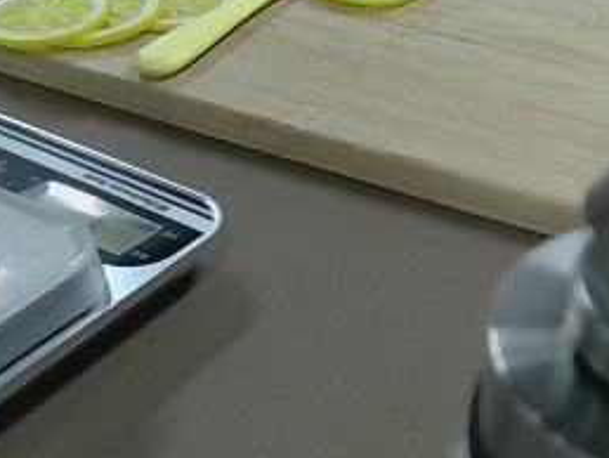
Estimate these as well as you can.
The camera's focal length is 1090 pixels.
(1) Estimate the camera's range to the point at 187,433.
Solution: It's roughly 0.340 m from the lens.
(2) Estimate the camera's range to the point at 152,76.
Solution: It's roughly 0.495 m from the lens.
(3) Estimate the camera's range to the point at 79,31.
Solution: It's roughly 0.519 m from the lens.
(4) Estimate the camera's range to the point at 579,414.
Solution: It's roughly 0.107 m from the lens.
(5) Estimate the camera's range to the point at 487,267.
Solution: It's roughly 0.399 m from the lens.
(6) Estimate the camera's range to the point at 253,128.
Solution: It's roughly 0.470 m from the lens.
